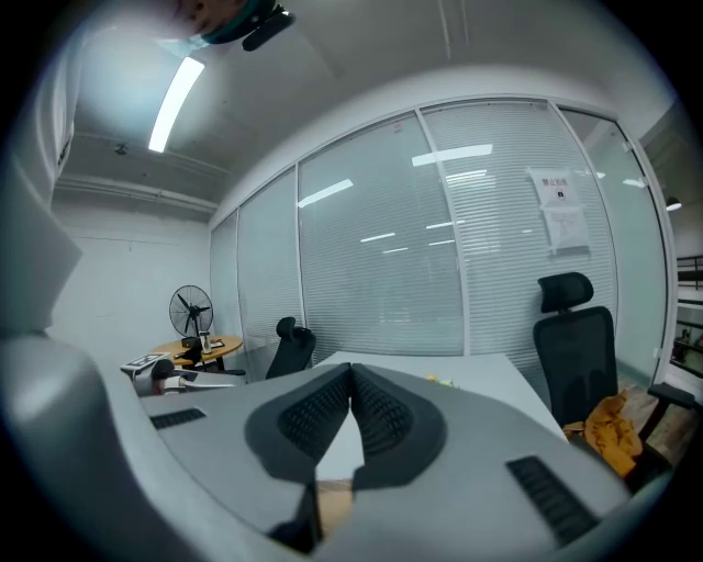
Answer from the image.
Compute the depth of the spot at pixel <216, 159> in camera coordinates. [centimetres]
About 208.6 cm from the camera.
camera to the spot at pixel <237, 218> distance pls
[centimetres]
181.8 cm, roughly.
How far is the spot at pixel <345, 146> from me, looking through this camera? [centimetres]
The camera is 110.5 cm from the spot at pixel <345, 146>.
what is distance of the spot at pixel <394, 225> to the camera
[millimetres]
About 939 mm.
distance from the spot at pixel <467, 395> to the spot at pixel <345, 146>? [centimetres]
Looks like 153.4 cm.
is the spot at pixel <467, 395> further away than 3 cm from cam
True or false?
True.
